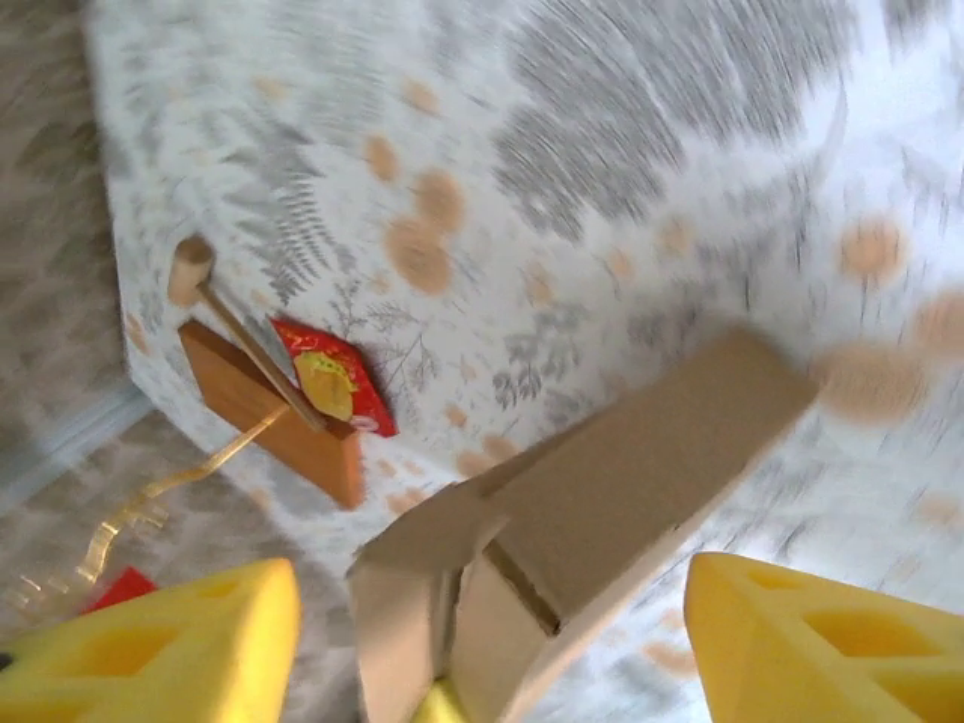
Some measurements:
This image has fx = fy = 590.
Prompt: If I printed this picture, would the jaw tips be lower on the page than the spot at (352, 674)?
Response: Nope.

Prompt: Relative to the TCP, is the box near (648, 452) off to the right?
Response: Yep.

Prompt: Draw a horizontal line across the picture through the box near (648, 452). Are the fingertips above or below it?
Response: Below.

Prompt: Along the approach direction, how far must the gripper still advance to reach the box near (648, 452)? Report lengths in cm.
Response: 9

